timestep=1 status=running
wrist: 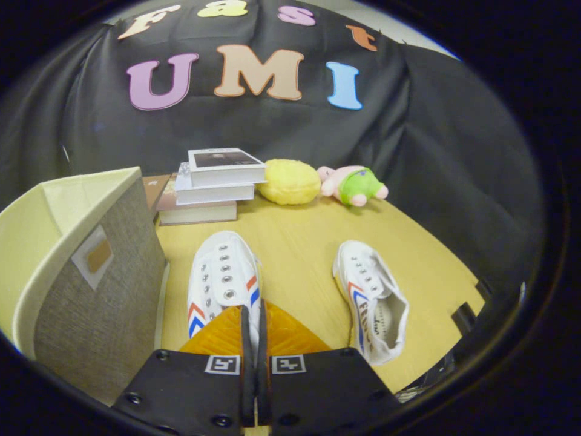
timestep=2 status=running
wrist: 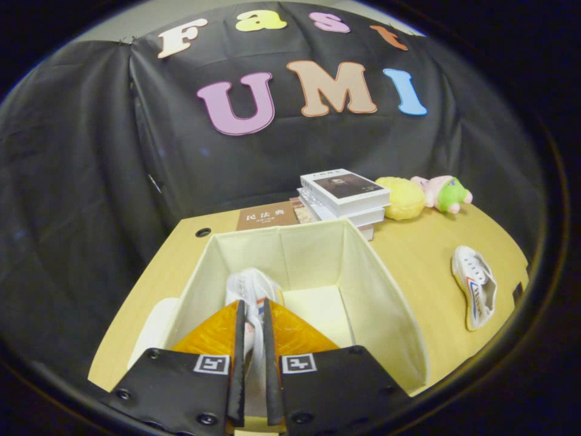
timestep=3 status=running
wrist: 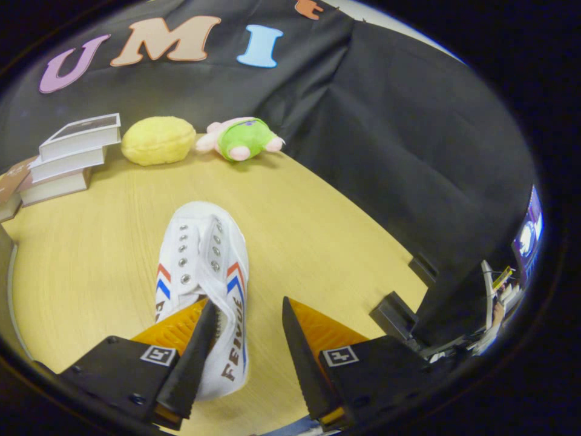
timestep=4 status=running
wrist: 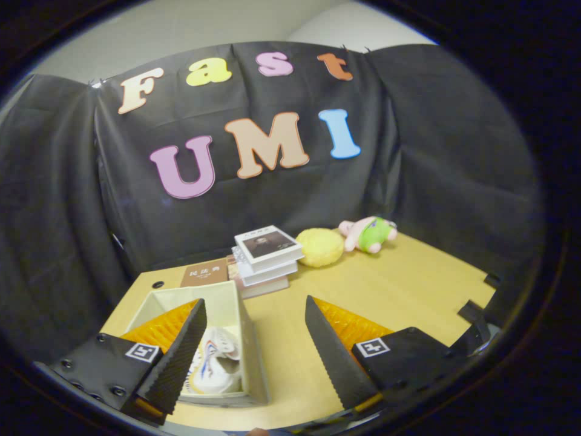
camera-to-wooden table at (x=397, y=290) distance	47.8 centimetres
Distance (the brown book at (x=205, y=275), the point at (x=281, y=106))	100.2 centimetres
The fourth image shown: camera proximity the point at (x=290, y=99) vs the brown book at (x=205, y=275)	the brown book at (x=205, y=275)
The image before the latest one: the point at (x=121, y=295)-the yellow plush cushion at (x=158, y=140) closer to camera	the point at (x=121, y=295)
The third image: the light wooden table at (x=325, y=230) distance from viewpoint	34.1 centimetres
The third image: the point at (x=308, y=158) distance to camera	111.7 centimetres
